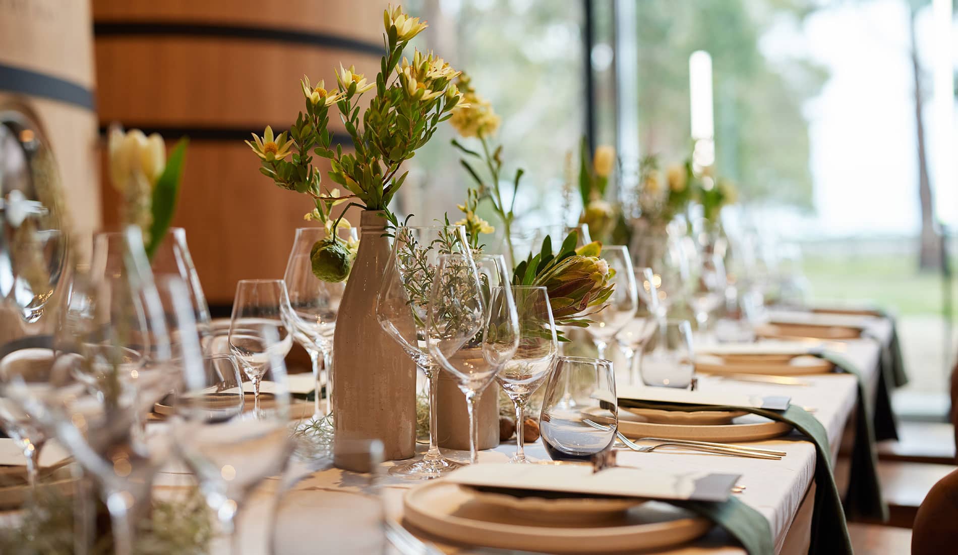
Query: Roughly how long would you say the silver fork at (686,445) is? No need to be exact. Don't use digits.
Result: twenty centimetres
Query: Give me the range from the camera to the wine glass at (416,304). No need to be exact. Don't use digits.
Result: one hundred thirty-one centimetres
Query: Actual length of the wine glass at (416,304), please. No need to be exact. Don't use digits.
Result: twenty-five centimetres
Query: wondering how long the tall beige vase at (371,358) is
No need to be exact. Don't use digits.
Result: twenty-five centimetres
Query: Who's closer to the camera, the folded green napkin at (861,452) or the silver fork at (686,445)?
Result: the silver fork
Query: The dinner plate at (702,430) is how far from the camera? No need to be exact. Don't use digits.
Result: one hundred forty-one centimetres
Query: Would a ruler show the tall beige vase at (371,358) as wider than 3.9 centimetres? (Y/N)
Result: Y
